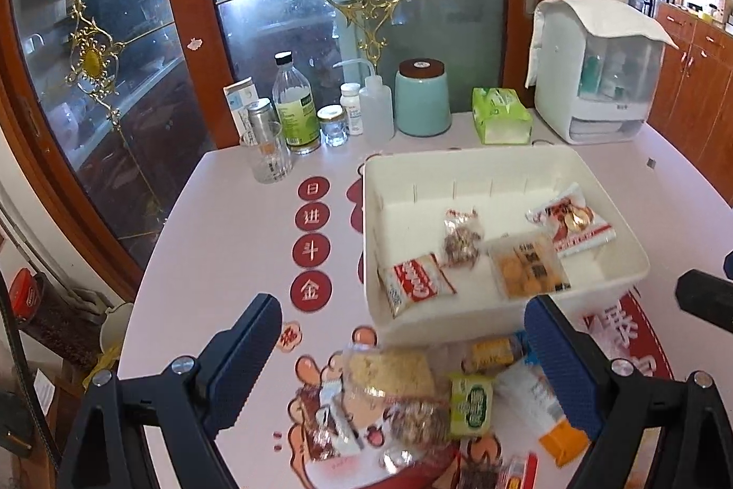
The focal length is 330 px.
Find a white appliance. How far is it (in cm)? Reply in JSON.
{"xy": [596, 52], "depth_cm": 47.3}
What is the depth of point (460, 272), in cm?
40.2
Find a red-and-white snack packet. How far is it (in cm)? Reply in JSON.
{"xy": [576, 227], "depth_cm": 37.1}
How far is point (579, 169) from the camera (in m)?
0.424
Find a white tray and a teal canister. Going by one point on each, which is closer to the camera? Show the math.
White tray: pixel (408, 191), depth: about 48.2 cm
Teal canister: pixel (423, 112), depth: about 59.6 cm
Comparison: 48.2 < 59.6
Closer to the camera: white tray
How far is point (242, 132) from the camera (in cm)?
60.7
